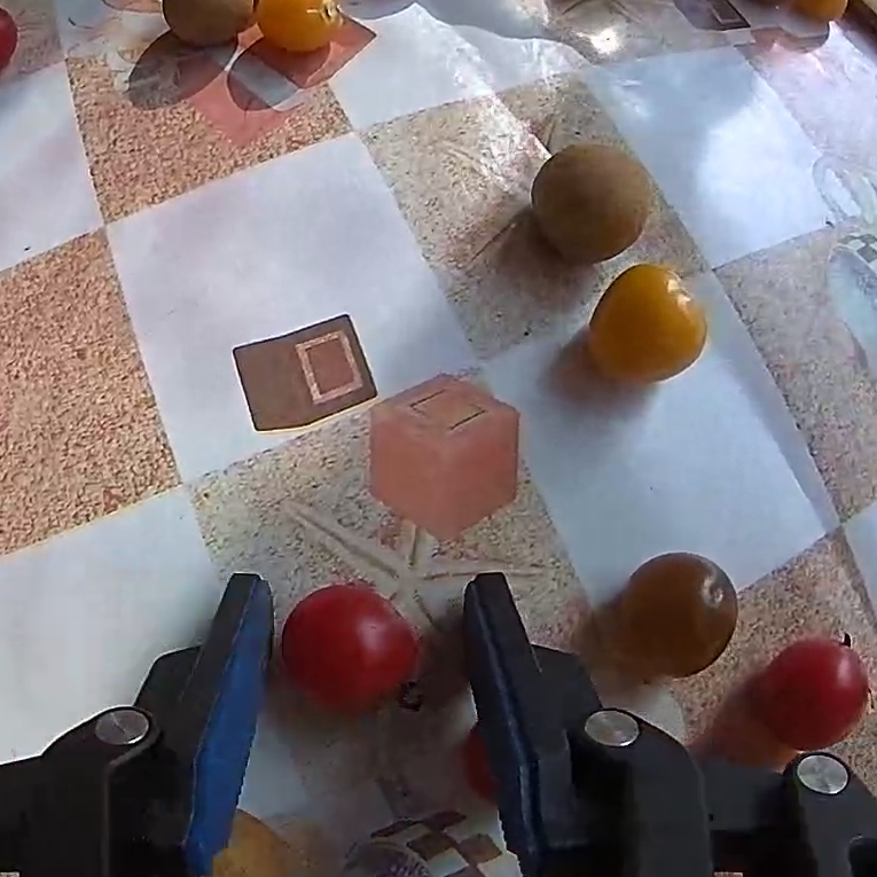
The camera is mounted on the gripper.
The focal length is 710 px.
Input: The dark tomato seen at (679,612) would fall on which page of a book spread, right or left, if the image is printed as-is?
(1) right (2) left
Output: 1
Input: If the image is turned a quarter turn clockwise, does the red tomato seen at (350,647) end up higher or lower than the dark tomato seen at (679,612)?
(1) higher (2) lower
Output: 1
